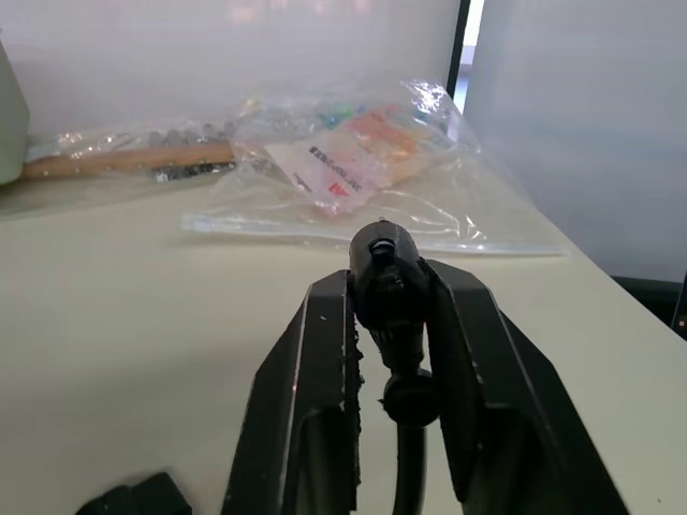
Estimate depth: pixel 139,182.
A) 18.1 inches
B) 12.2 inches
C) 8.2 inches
A) 18.1 inches
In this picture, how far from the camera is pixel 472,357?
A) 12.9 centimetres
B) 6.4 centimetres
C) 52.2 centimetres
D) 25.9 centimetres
B) 6.4 centimetres
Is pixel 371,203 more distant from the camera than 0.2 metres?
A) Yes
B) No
A) Yes
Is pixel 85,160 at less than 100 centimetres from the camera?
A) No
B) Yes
B) Yes
